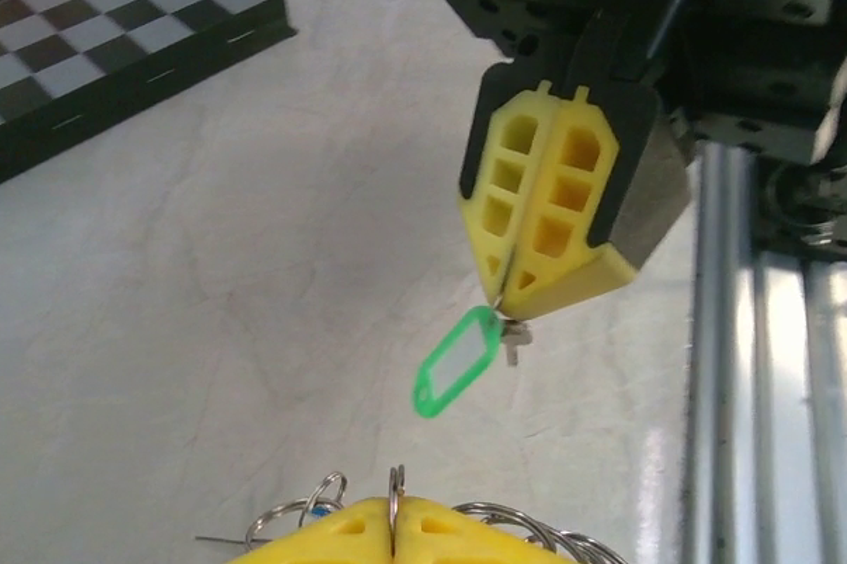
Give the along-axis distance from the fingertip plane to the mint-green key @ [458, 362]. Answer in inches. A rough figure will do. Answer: approx. 3 inches
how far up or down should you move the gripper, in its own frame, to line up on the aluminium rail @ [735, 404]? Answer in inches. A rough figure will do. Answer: down by 4 inches
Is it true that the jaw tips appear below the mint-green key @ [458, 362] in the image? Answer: yes
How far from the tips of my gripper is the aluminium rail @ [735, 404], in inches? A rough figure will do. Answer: approx. 11 inches
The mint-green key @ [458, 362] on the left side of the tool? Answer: no
